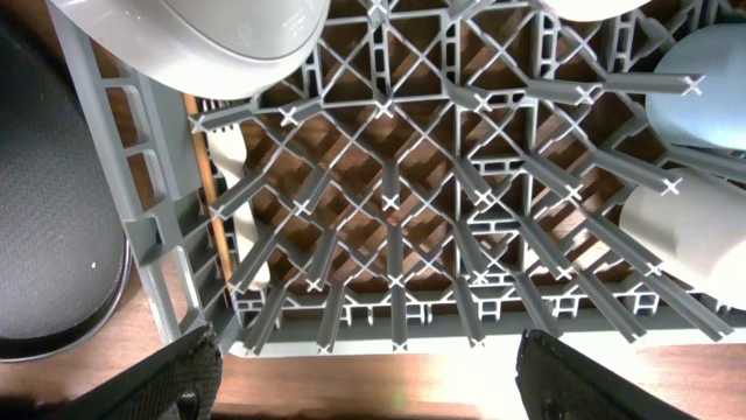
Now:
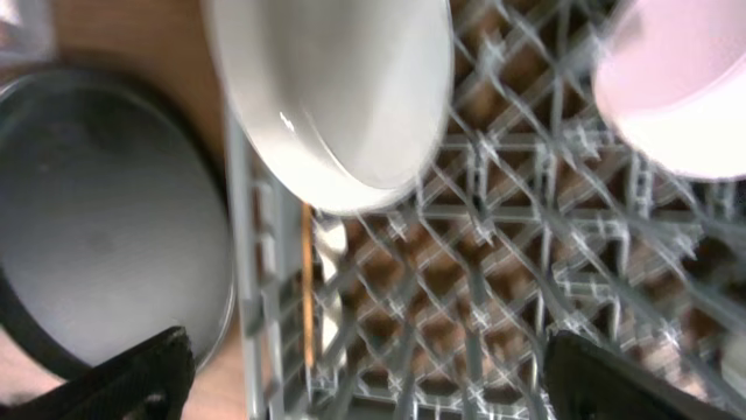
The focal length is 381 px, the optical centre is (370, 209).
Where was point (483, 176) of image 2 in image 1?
[385, 54]
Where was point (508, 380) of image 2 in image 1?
[433, 268]
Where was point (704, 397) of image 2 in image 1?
[606, 250]
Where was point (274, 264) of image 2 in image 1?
[162, 181]
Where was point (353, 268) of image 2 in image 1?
[259, 177]
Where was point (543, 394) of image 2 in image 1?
[467, 276]
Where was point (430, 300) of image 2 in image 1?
[346, 198]
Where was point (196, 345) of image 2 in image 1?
[107, 292]
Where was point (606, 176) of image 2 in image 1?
[510, 39]
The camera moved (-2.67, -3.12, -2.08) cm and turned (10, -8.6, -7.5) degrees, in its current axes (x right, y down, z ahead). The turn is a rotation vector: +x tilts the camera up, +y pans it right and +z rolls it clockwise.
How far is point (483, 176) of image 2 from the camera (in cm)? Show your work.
In image 1: (385, 54)
Lens distortion: small
Corrected for the turn = (385, 54) rotated by (-10, 8.6, 7.5) degrees = (456, 131)
Shift in y = 131 - 176 = -45 px
Pixels from centre = 131 - 209 = -78 px
Depth = (focal length × move down - pixels from centre × move ahead) / shift = (381 × (-3.12) - (-78) × (-2.08)) / (-45) = (-1188.72 - 162.24) / (-45) = -1350.96 / (-45) = 30.0 cm
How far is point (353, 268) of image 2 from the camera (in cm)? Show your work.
In image 1: (259, 177)
Lens distortion: small
Corrected for the turn = (259, 177) rotated by (-10, 8.6, 7.5) degrees = (320, 233)
Shift in y = 233 - 268 = -35 px
Pixels from centre = 233 - 209 = 24 px
Depth = (focal length × move down - pixels from centre × move ahead) / shift = (381 × (-3.12) - 24 × (-2.08)) / (-35) = (-1188.72 - (-49.92)) / (-35) = -1138.8 / (-35) = 32.5 cm
